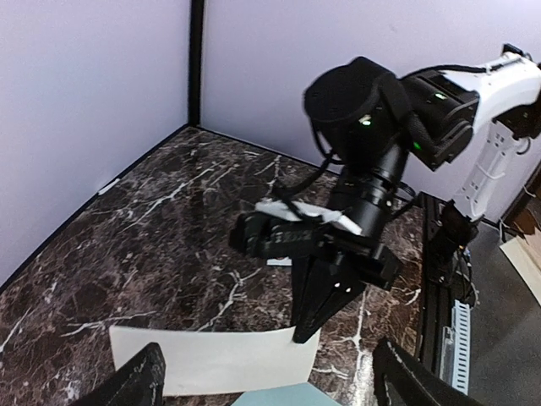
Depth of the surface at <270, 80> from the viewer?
About 29.0 inches.
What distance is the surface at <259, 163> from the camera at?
About 28.8 inches.
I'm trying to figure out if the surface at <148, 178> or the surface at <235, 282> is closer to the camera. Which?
The surface at <235, 282>.
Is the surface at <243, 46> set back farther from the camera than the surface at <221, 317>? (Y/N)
Y.
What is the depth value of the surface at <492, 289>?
About 19.9 inches.
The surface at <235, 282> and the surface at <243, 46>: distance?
About 23.6 inches.
